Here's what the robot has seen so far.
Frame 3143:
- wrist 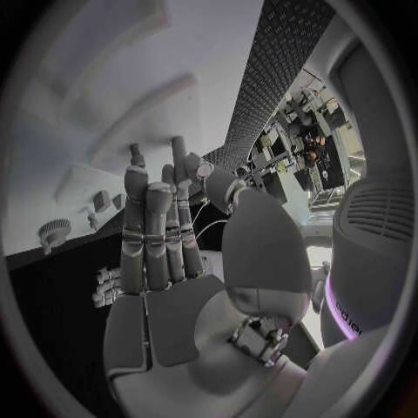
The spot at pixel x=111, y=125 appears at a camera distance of 6 cm.
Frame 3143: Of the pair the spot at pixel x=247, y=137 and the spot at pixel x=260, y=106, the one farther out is the spot at pixel x=247, y=137.
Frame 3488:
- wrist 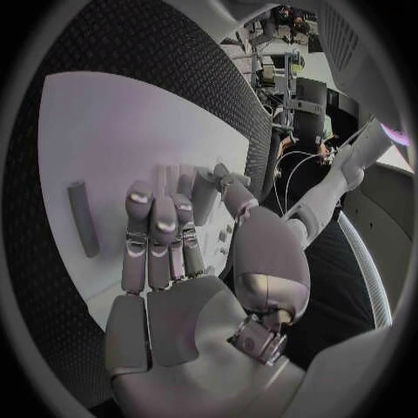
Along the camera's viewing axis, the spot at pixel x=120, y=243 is 10 cm out.
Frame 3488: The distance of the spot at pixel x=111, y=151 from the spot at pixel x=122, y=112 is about 3 cm.
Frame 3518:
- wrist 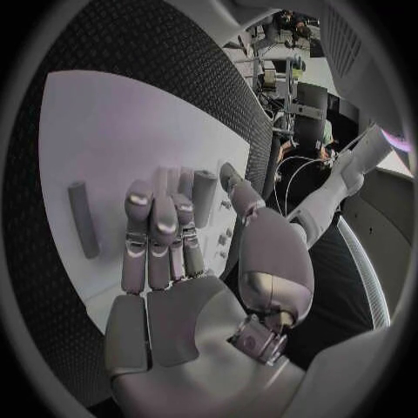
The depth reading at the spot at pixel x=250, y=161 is 34 cm.
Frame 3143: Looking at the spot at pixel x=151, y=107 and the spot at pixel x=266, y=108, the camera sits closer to the spot at pixel x=151, y=107.
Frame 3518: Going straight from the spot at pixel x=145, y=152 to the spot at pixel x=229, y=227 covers 27 cm.
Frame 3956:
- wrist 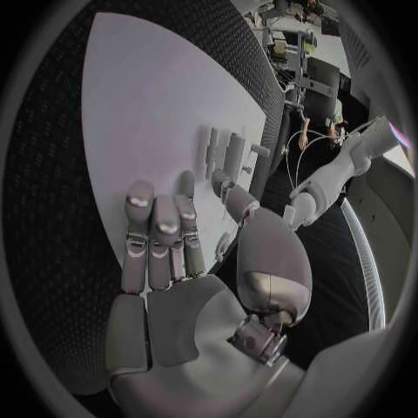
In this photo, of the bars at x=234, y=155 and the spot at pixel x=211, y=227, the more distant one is the spot at pixel x=211, y=227.
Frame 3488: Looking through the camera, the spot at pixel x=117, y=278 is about 10 cm away.
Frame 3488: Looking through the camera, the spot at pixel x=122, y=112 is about 7 cm away.
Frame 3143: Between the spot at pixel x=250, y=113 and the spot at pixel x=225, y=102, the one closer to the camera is the spot at pixel x=225, y=102.
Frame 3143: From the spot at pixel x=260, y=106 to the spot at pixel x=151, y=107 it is 17 cm.
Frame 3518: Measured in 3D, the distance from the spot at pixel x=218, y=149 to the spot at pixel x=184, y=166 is 7 cm.
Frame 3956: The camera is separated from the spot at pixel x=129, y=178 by 8 cm.
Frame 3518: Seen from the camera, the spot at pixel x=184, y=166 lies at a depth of 14 cm.
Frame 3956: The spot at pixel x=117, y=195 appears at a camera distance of 8 cm.
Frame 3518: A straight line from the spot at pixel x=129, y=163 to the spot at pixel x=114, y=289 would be 12 cm long.
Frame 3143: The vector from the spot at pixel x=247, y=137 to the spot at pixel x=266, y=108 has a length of 10 cm.
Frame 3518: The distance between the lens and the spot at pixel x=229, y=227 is 32 cm.
